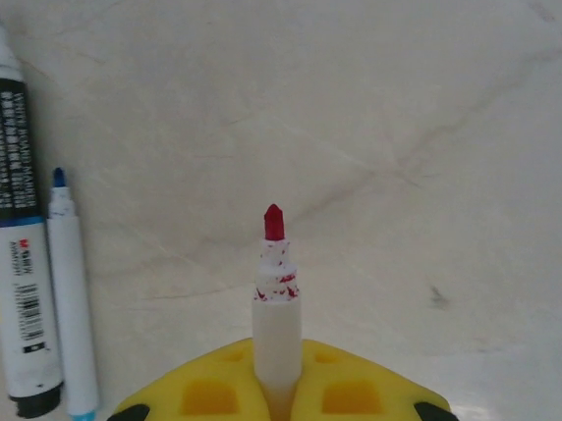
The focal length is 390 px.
Find out if the point at (493,377) is farther than 2 in from the camera Yep.
Depth reading at the point at (426,344) (inches)? 5.4 in.
Looking at this photo, what's the depth of the point at (16,77) (inches)? 4.6 in.
Please report the distance between the lens and the point at (357,228). In inches, please. 5.2 in.
depth from camera for the point at (526,124)
In inches, please. 5.1 in.
I need to know if the point at (532,46) is closer than 3 in to the camera. Nope.
How far does the point at (532,46) sit from the point at (426,344) (inches)? 4.2 in.
